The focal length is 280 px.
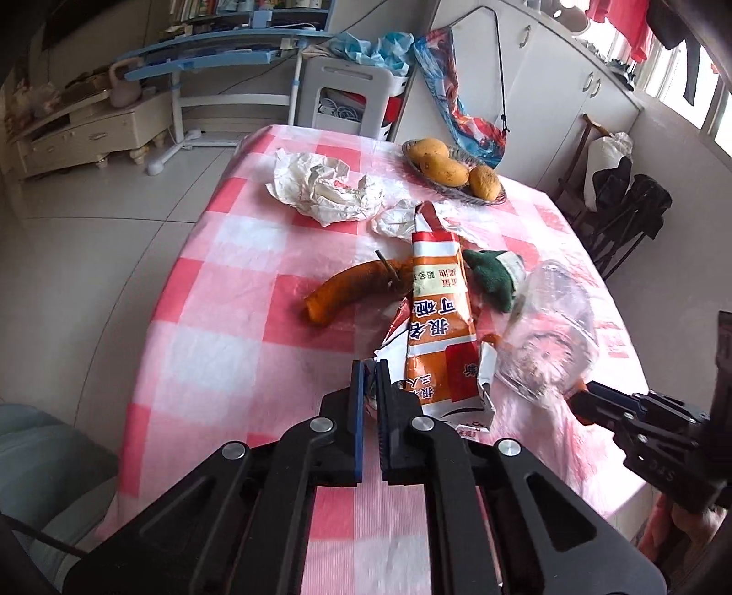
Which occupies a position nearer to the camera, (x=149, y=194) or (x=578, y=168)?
(x=149, y=194)

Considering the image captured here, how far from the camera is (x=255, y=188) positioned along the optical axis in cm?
23.9

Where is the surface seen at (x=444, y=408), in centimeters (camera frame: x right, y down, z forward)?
(3.9, 5.4, 12.6)

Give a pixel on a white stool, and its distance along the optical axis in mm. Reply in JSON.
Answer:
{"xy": [352, 91], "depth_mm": 853}

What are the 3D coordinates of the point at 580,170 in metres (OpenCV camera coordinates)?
(1.101, -0.648, 1.011)

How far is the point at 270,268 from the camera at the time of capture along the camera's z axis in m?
0.191

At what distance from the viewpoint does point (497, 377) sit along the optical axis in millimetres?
177

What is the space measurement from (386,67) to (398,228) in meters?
0.930

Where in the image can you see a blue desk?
(206, 59)

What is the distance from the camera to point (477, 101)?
88.3 cm

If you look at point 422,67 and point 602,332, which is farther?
point 422,67

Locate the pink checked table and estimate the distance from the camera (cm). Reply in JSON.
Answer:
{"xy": [219, 283], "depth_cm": 17.2}

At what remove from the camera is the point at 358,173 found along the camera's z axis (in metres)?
0.295

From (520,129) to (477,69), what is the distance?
13.98 inches

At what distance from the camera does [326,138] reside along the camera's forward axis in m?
0.333

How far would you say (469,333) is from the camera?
13.7 centimetres

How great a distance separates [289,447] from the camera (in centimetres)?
6.6

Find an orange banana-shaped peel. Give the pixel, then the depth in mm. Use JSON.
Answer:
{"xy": [352, 286], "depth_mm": 180}

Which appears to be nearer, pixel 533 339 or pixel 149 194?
pixel 533 339

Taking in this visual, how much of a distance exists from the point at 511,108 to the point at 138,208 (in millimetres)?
1559

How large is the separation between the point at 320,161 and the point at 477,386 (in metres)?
0.238
